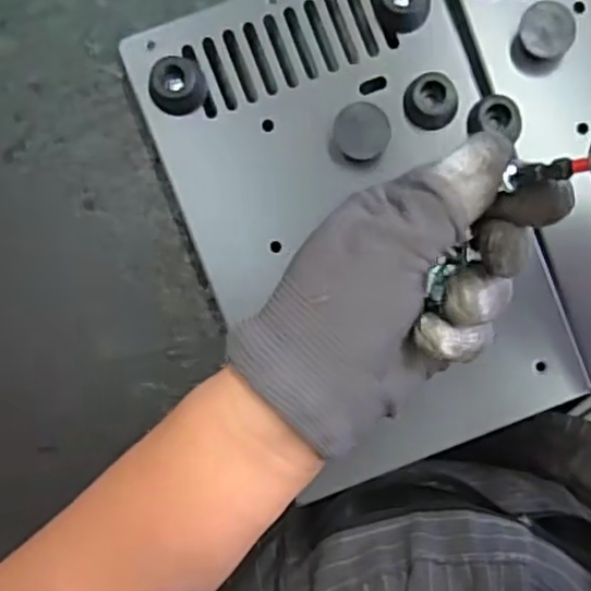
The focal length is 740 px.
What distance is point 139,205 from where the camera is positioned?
37.6 centimetres

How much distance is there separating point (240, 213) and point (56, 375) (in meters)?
0.121

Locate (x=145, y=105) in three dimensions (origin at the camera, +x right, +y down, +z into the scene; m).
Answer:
(-0.067, -0.085, 0.360)

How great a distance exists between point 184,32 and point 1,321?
0.534ft

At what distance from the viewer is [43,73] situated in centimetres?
38.5

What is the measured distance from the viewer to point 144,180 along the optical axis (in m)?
0.376

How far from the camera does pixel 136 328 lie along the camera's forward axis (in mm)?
372

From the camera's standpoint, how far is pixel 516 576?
1.205 ft

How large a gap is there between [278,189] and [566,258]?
13.8 centimetres

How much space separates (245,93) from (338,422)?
0.175m

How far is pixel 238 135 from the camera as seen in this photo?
359 mm

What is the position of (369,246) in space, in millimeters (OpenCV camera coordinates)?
(25, -16, 249)

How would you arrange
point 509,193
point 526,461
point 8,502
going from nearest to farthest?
point 509,193 < point 8,502 < point 526,461

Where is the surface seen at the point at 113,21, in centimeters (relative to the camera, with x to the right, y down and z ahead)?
(-8.5, -13.0, 38.4)

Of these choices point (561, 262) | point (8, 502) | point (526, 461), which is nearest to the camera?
point (561, 262)

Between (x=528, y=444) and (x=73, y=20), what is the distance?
15.12 inches

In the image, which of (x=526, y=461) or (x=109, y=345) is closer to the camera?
(x=109, y=345)

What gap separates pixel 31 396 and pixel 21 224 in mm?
83

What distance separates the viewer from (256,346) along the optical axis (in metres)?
0.255

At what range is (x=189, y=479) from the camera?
268mm

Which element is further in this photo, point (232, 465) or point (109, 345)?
point (109, 345)

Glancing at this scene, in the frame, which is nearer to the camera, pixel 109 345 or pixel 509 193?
pixel 509 193

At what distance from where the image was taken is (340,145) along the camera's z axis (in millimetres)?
345
